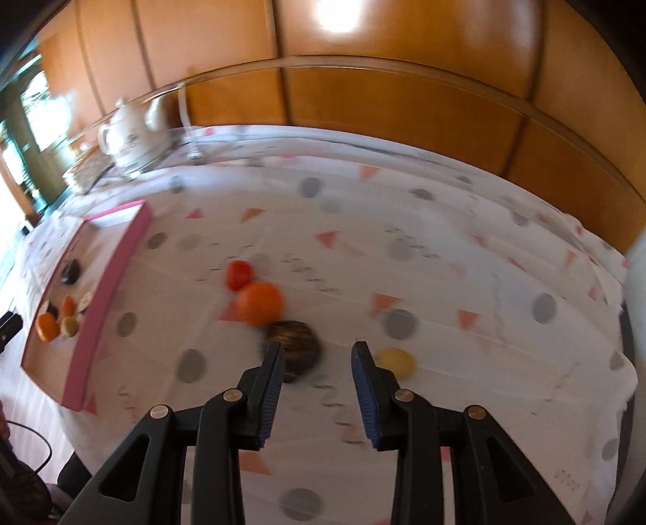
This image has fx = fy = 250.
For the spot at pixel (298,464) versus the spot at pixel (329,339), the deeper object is the spot at pixel (329,339).
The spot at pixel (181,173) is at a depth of 326 mm.
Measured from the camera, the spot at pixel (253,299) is 196 mm away.
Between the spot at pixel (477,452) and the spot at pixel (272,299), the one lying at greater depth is the spot at pixel (272,299).
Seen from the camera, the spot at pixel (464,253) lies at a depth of 230 mm.
